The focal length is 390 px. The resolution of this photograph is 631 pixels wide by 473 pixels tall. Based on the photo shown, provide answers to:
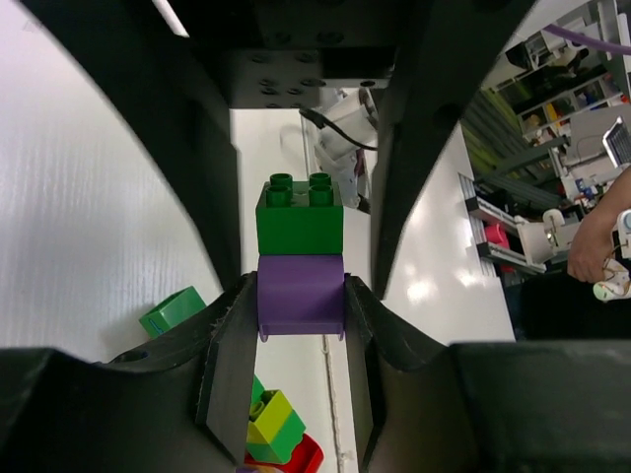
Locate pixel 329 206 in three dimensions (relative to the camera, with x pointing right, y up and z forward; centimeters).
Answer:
(0.4, 1.1, 13.9)

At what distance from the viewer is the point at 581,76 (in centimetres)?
469.7

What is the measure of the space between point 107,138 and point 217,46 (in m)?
0.23

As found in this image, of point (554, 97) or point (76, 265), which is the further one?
point (554, 97)

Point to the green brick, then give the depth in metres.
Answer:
[300, 222], 0.140 metres

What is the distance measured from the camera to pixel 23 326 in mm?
230

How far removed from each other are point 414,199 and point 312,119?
39.9 centimetres

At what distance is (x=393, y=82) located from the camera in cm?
10.6

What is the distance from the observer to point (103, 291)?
268 mm

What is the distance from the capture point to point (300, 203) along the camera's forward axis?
14.2cm

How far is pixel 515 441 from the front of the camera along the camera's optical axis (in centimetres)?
2.9

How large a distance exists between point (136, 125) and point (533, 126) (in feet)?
18.83

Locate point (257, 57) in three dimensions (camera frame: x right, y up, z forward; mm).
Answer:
(-19, 56, 121)

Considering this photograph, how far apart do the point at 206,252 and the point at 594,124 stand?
139.34 inches

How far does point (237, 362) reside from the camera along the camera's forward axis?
0.330ft

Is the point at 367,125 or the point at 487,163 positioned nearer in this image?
the point at 367,125

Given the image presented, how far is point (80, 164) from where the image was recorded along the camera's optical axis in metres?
0.28

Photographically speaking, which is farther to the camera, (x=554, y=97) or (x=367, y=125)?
(x=554, y=97)
